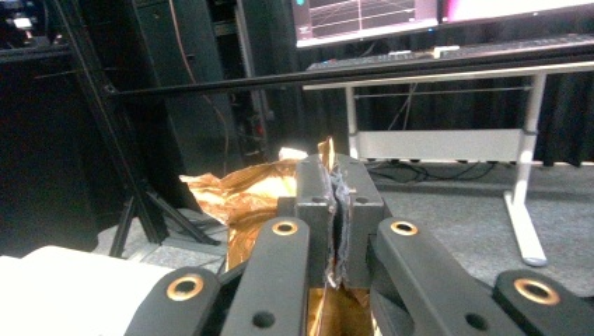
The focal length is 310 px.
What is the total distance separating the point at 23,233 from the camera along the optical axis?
3.757 ft

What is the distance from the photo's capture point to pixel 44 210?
1211 mm

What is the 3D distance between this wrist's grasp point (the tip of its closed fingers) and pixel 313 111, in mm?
2020

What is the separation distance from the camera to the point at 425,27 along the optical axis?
51.43 inches

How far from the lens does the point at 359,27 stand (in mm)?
1353

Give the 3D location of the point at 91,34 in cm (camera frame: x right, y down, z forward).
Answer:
(-84.1, -54.8, 124.3)

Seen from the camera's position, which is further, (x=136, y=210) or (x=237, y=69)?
(x=237, y=69)

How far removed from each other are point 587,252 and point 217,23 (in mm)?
2165

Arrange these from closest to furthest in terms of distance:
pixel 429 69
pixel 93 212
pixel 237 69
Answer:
pixel 429 69 → pixel 93 212 → pixel 237 69

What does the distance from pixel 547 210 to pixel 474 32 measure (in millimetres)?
908

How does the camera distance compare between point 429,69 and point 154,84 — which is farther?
point 154,84

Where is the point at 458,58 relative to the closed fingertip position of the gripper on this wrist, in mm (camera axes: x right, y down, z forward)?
(422, -297, 690)

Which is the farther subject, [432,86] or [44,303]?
[432,86]

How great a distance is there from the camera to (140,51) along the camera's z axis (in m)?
1.232

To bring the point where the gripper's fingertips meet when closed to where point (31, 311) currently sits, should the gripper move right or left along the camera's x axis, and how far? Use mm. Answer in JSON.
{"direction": "left", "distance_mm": 366}

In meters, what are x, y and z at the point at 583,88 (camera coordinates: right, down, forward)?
(1.475, -0.403, 1.556)

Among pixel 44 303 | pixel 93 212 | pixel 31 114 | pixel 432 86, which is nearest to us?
pixel 44 303

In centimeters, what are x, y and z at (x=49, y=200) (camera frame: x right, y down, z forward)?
(-100.2, 13.7, 122.8)

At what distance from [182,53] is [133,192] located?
0.698 metres

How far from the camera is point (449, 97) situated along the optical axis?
1643 mm

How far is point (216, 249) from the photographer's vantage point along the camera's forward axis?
1.476 m

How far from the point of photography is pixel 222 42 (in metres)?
1.908

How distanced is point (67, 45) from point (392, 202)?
1660 millimetres

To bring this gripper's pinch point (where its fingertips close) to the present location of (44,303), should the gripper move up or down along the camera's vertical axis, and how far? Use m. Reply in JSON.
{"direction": "down", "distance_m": 0.182}

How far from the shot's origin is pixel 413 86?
1644 millimetres

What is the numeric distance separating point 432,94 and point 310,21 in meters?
0.779

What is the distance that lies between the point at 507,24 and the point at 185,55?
146.8 centimetres
